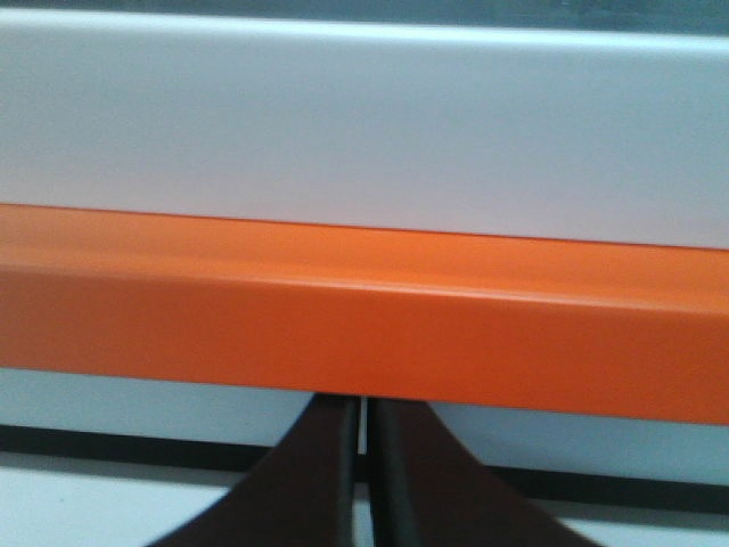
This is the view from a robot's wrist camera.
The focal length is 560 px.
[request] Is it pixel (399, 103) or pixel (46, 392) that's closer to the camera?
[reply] It looks like pixel (399, 103) is nearer.
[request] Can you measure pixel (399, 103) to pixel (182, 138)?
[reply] They're about 4.1 centimeters apart.
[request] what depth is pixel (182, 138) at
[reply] Somewhere near 10.5 centimeters.
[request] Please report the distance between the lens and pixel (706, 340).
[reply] Around 8.9 centimeters.
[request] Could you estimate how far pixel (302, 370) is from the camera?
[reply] Approximately 9.7 centimeters.
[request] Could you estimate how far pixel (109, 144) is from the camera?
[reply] 10.7 centimeters or so.
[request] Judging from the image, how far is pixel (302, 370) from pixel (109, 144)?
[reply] approx 5.7 centimeters
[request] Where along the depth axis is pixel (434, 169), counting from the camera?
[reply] Its depth is about 10.2 centimeters.
